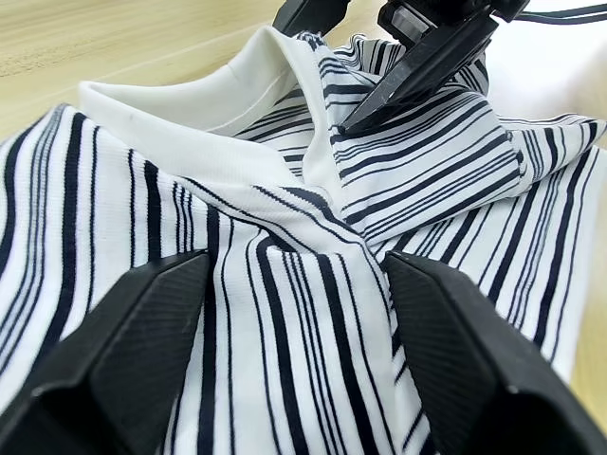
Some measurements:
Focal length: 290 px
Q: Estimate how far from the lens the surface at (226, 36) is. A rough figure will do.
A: Depth: 22 centimeters.
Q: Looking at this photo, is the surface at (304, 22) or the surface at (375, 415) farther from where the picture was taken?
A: That would be the surface at (304, 22).
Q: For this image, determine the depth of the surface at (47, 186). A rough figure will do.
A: It's about 9 centimeters away.
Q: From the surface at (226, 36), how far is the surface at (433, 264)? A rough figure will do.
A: approx 24 centimeters
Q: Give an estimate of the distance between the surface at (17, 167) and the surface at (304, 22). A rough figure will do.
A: 13 centimeters or so.
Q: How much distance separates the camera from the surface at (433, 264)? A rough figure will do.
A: Somewhere near 7 centimeters.
